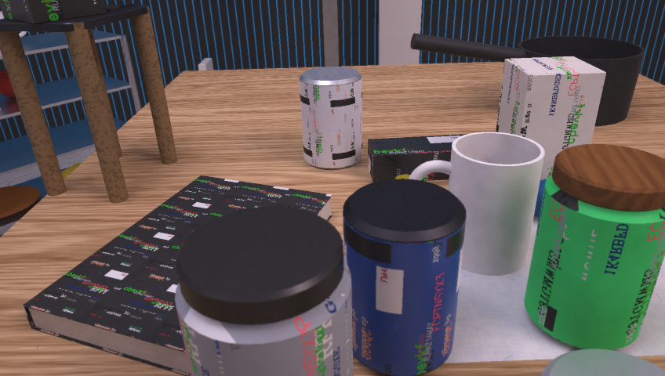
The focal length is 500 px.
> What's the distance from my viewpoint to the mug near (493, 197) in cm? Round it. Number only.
38
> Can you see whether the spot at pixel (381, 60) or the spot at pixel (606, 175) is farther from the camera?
spot at pixel (381, 60)
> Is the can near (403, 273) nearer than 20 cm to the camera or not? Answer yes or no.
no
